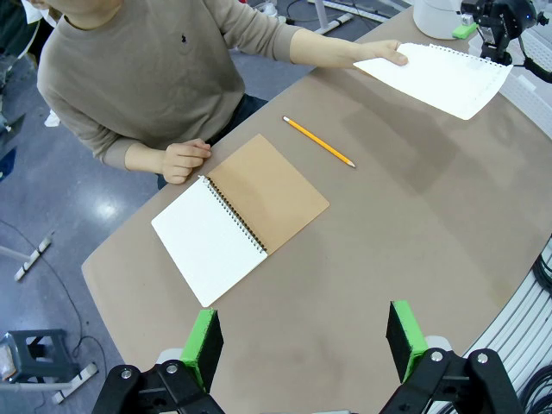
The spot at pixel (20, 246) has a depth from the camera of 70.7 inches.
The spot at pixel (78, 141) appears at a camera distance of 77.7 inches.
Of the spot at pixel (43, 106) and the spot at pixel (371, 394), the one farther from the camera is the spot at pixel (43, 106).
